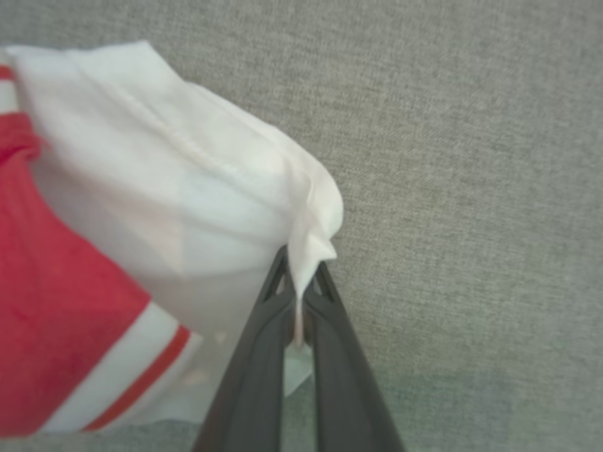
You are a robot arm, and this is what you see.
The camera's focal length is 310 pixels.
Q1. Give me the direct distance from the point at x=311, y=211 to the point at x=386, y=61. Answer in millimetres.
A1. Roughly 54 mm.

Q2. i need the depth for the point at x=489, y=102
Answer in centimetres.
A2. 10.3 cm from the camera.

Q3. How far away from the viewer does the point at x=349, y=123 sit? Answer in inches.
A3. Its depth is about 3.8 in.

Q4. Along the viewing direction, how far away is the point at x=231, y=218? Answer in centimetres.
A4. That's 9.0 cm.

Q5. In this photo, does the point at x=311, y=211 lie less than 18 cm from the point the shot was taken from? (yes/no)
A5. yes

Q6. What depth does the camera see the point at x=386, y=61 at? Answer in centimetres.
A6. The point at x=386, y=61 sits about 9.8 cm away.

